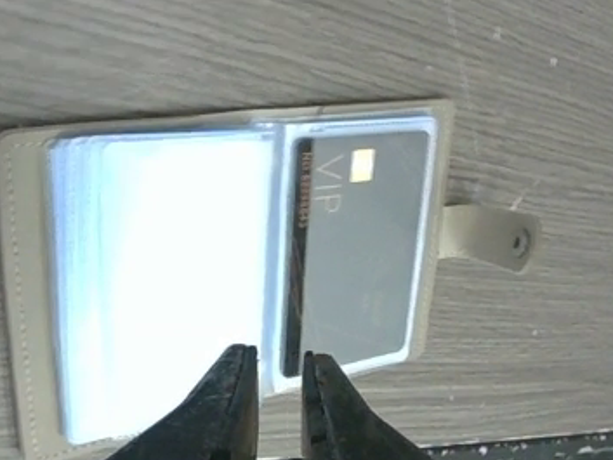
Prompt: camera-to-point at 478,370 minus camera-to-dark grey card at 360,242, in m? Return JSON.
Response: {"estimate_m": 0.072}

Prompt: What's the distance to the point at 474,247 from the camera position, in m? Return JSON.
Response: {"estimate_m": 0.288}

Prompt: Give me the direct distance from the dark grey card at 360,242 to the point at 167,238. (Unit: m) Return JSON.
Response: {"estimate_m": 0.073}

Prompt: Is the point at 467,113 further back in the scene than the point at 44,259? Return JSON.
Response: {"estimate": true}

